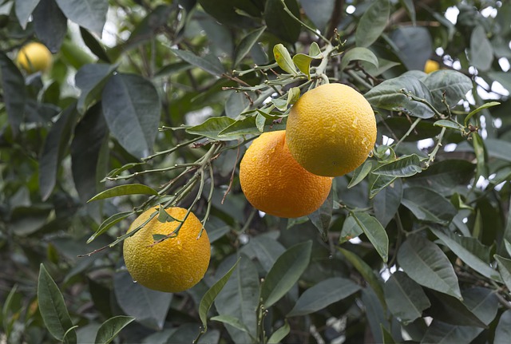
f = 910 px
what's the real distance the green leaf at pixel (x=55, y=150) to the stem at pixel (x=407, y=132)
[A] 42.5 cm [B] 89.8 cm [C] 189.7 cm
[A]
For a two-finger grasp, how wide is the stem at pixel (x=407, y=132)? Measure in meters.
0.003 m.
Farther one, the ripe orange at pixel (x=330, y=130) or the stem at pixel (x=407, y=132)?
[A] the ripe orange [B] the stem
[B]
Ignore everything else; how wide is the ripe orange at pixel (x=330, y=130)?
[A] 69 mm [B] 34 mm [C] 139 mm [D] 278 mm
[A]
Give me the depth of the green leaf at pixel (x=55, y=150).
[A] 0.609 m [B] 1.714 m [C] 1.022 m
[C]
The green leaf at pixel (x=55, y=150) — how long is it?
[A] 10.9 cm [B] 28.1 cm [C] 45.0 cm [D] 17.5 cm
[A]
